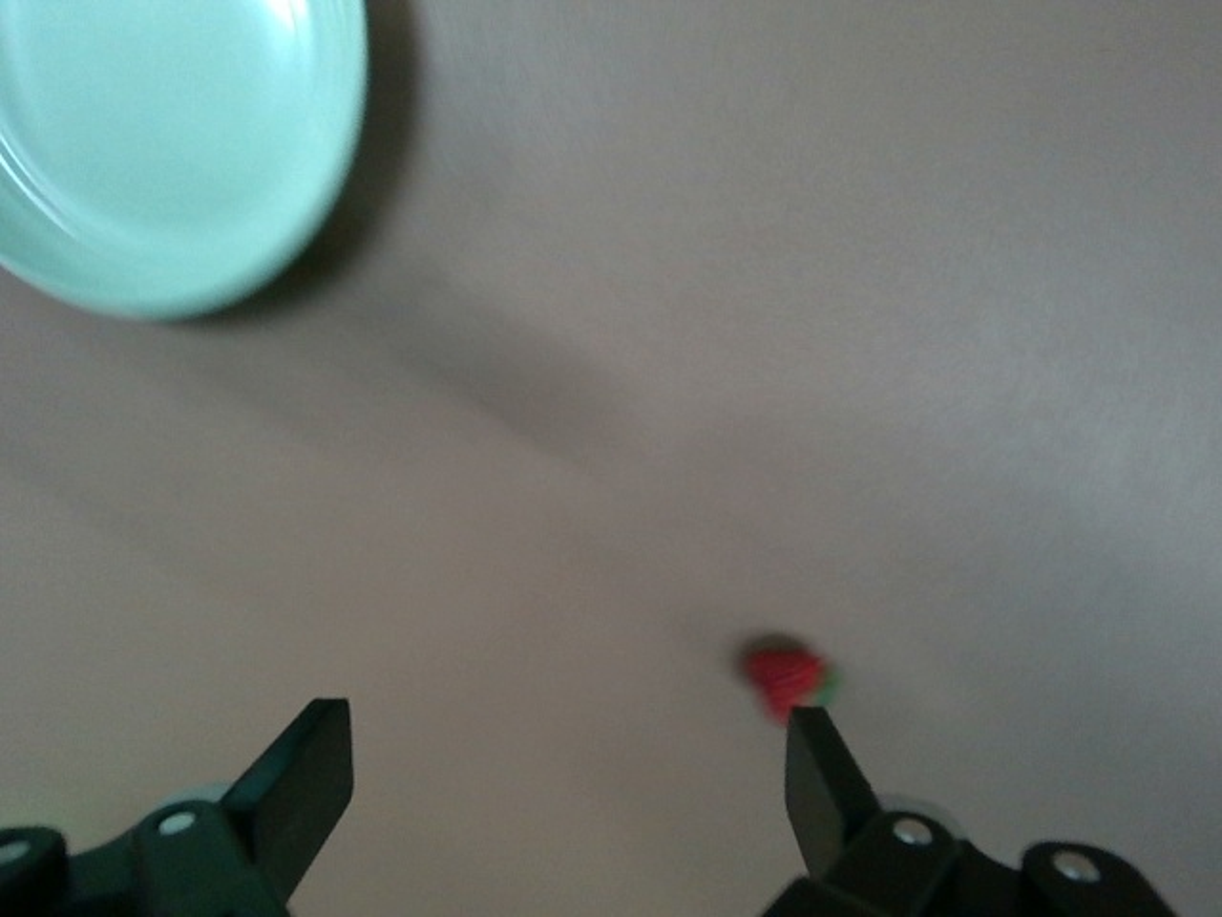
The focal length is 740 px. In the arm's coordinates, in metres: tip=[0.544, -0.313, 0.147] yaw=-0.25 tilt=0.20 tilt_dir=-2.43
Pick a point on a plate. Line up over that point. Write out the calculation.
Plate: at (172, 144)
Where the gripper would land: (632, 530)
Error right in the picture ~ -0.176 m
Error up in the picture ~ 0.154 m
Picture right, in the arm's axes = (cos(yaw), sin(yaw)) = (cos(-0.25), sin(-0.25)) = (0.969, -0.247)
Picture up, in the arm's axes = (-sin(yaw), cos(yaw)) = (0.247, 0.969)
Move = error right * picture right + error up * picture up = -0.176 * (0.969, -0.247) + 0.154 * (0.247, 0.969) = (-0.133, 0.193) m
Target = tip + move = (0.544, -0.313) + (-0.133, 0.193) = (0.411, -0.120) m
Distance to move = sqrt((-0.133)**2 + 0.193**2) = 0.234 m
Already lined up (within 0.02 m)? 0.234 >= 0.02, so no
